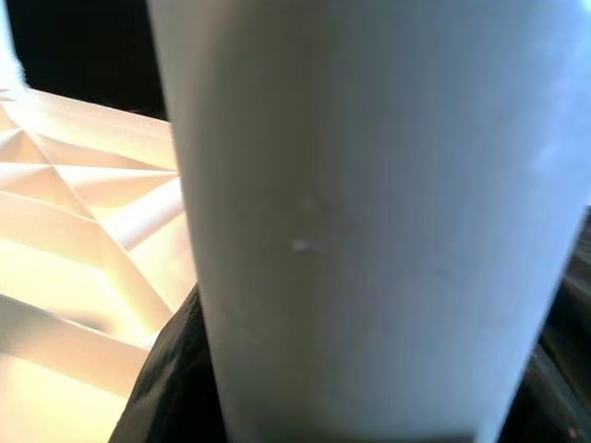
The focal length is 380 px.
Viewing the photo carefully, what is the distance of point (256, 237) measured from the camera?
0.169 feet

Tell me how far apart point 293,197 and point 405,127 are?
0.016 metres

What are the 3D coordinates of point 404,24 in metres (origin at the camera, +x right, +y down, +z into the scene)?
(0.012, -0.020, 0.039)

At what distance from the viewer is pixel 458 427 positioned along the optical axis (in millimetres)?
57

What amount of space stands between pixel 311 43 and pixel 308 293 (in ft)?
0.103

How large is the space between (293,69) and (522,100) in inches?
1.05

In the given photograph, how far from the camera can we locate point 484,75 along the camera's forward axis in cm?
4.1

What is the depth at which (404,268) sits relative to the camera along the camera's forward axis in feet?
0.162

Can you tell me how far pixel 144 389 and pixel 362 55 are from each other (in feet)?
0.197

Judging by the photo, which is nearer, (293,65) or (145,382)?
(293,65)

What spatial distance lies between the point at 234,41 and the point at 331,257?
0.029 metres

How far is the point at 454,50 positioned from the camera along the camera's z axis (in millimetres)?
40

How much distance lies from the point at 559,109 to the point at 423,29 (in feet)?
0.066

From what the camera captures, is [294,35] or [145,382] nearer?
[294,35]

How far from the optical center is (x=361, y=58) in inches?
1.59

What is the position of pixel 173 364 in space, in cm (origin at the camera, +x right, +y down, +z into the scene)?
(-2.0, 2.4, 6.1)

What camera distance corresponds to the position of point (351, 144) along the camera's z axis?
44 millimetres

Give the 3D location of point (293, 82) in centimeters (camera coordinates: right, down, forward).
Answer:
(0.0, -1.5, 4.2)

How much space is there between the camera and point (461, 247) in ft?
0.161

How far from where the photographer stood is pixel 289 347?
55 millimetres
